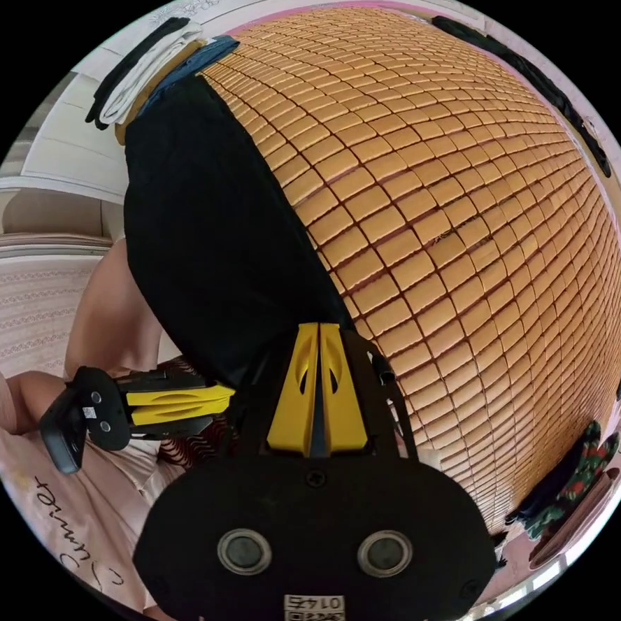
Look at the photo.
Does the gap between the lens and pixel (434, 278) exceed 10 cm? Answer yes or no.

Yes

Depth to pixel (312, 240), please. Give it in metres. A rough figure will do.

Close to 0.20 m.

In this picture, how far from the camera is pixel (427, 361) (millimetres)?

Depth: 193 mm.

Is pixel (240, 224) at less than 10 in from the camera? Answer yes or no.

Yes

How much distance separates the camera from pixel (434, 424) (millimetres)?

Around 198 mm.

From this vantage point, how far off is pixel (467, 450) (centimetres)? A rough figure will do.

Estimated at 19 cm.

